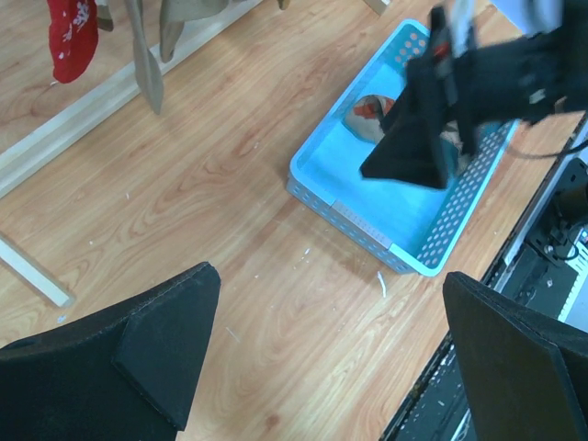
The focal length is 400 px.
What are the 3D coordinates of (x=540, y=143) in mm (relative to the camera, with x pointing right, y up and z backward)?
(415, 129, -629)

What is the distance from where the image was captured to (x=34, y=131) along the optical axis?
1.407ft

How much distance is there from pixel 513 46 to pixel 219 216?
0.352 m

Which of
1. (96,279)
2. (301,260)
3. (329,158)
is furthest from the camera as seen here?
(329,158)

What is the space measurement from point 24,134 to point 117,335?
480 millimetres

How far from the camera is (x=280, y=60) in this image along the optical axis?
0.564 m

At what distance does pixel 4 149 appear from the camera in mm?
461

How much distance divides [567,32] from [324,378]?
1.331ft

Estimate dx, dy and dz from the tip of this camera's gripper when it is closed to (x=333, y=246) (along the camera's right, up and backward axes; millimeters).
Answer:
(39, -14, -360)

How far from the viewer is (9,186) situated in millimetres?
439

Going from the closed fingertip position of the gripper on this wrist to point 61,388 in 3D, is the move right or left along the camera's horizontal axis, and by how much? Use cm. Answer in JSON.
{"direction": "left", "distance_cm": 5.1}

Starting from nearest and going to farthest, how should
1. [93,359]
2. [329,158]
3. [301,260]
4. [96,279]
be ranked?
[93,359] → [96,279] → [301,260] → [329,158]

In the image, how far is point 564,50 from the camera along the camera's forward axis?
22.2cm

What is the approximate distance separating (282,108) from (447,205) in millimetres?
262

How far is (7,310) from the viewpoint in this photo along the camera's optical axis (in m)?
0.421

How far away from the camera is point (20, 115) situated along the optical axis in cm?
47.3

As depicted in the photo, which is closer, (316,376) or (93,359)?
(93,359)

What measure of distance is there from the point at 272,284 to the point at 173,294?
1.218ft

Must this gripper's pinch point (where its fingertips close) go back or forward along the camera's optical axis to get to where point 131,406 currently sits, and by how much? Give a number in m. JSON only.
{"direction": "back", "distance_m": 0.058}

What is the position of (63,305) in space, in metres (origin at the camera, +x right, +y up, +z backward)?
(-0.231, -0.086, -0.418)

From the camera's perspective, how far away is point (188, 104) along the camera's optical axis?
0.518 m

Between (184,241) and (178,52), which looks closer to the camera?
(184,241)

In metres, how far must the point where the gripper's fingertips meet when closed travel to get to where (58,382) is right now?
0.096

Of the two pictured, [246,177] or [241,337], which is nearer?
[241,337]

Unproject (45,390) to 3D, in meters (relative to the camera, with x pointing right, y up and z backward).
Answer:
(-0.039, -0.026, -0.065)

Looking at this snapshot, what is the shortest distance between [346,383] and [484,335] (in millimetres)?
399

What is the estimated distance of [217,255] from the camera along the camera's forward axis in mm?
477
